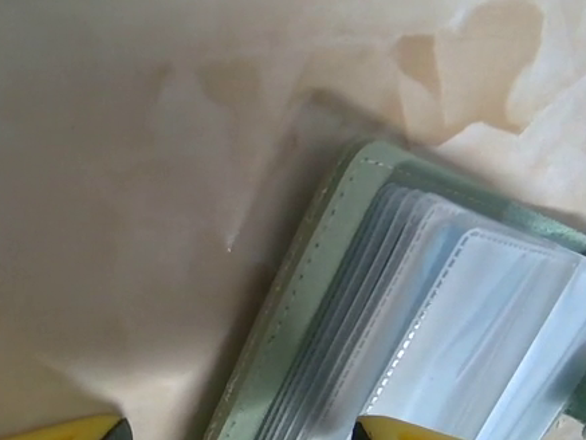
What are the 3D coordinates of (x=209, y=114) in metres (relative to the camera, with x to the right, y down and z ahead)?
(-0.012, -0.015, 0.075)

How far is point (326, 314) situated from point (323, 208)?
19 mm

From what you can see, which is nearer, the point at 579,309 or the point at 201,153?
the point at 201,153

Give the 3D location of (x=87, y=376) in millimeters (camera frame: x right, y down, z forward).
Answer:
(-32, 25, 79)

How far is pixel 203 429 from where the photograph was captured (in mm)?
99

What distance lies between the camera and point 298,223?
93 millimetres

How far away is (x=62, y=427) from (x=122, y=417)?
0.011 meters

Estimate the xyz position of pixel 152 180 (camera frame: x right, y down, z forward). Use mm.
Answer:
(-20, -6, 73)

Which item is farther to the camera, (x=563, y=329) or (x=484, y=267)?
(x=563, y=329)

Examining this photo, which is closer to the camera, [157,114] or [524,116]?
[157,114]

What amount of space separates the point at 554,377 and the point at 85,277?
0.496ft

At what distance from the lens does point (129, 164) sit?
0.229 ft

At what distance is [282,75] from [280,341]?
0.045 metres

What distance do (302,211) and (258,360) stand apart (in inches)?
1.08

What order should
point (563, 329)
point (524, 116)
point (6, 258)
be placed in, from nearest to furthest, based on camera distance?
point (6, 258), point (524, 116), point (563, 329)

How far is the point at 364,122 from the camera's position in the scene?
0.093 meters

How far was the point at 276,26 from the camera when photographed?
0.076 metres

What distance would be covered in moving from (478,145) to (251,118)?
5.7 cm

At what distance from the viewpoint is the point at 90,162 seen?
2.62 inches

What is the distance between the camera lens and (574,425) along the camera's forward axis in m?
0.235

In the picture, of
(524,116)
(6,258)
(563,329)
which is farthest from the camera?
(563,329)

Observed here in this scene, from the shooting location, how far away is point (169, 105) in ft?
0.231

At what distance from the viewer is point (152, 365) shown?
8.6 centimetres
